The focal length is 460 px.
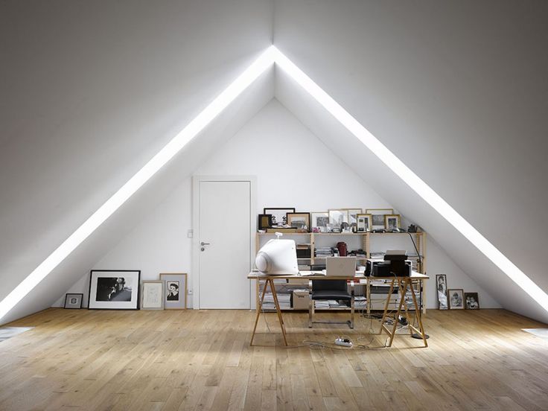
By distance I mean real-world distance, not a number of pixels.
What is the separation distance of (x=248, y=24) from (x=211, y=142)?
9.86ft

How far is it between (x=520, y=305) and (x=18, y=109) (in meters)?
6.26

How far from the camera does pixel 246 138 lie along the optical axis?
23.6ft

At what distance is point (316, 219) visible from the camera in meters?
7.10

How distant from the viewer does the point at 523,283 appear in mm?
5598

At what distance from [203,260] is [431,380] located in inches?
158

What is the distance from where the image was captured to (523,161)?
2984mm

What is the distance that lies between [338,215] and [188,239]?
7.71 feet

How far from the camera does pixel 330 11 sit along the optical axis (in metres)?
3.00

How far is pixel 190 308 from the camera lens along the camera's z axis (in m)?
7.08

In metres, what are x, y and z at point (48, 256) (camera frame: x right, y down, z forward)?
(-2.48, 0.56, 5.08)

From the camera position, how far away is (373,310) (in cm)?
678

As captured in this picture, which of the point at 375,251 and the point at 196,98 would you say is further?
the point at 375,251

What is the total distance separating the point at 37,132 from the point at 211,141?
383 cm

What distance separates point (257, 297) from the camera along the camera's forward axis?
693 cm

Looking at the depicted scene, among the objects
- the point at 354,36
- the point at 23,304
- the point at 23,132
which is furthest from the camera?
the point at 23,304

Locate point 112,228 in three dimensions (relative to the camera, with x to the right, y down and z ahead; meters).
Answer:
(-2.15, 0.30, 6.14)

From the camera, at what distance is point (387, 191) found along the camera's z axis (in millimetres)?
6555

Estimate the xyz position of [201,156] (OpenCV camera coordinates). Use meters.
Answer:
(-1.07, -0.72, 6.79)

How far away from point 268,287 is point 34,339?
3.19m

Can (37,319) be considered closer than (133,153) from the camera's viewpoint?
No

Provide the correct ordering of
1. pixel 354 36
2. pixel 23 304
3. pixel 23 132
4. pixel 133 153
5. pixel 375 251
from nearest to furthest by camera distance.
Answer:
1. pixel 23 132
2. pixel 354 36
3. pixel 133 153
4. pixel 23 304
5. pixel 375 251

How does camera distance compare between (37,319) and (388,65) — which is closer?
(388,65)
